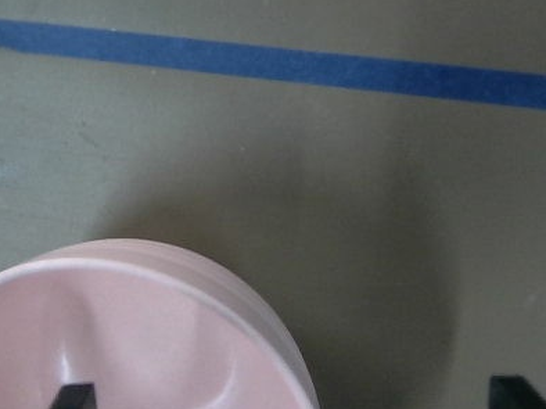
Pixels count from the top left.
[request] Going 8cm along the direction the fingers point: short of the small pink bowl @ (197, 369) still? (yes/no)
[reply] no
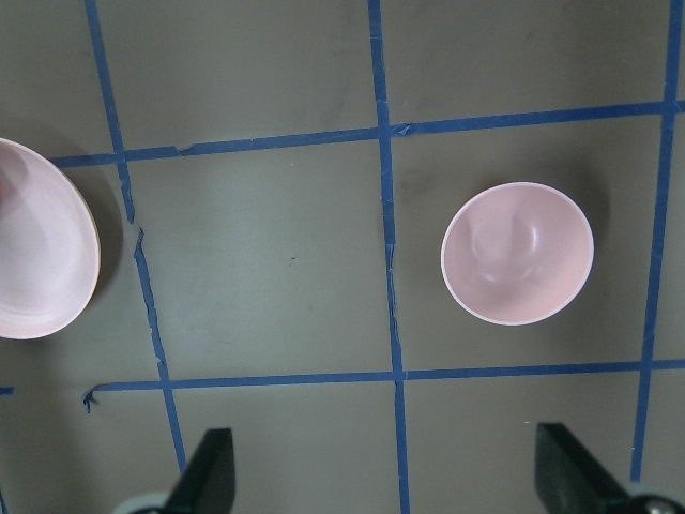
[request] Going 21cm along the direction the fingers point: short of the small pink bowl @ (517, 252) still? (yes/no)
[reply] yes
